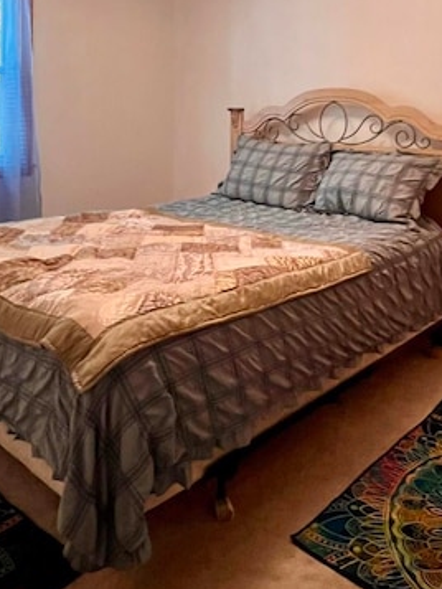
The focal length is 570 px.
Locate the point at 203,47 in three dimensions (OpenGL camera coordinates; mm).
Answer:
(-143, 1916, -4077)

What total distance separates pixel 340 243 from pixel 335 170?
2.66ft

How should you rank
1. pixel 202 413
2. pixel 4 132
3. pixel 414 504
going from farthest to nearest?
pixel 4 132 → pixel 414 504 → pixel 202 413

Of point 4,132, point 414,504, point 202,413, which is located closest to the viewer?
point 202,413

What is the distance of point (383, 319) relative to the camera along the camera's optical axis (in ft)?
7.74

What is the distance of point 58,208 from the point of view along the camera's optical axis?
12.9 ft

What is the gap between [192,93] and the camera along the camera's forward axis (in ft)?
14.0

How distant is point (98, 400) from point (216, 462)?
1.65 feet

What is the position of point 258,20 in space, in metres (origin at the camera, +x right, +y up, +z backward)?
(0.25, 1.93, -3.65)

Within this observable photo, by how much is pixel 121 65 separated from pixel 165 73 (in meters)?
0.45

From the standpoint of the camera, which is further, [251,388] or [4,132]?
[4,132]

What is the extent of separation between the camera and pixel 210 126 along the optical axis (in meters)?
4.22

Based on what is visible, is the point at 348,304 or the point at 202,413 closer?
the point at 202,413

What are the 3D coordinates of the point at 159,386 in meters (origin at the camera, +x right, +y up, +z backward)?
(-0.15, -0.21, -1.58)

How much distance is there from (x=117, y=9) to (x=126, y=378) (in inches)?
129

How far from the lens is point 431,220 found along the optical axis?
2.98 metres

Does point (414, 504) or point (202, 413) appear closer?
point (202, 413)

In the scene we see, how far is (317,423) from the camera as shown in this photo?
253 centimetres

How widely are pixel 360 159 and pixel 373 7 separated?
38.2 inches

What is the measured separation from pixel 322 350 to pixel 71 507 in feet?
3.01

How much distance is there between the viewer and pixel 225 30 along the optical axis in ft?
12.8

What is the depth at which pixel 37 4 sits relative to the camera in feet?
11.1

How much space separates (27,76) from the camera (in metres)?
3.36
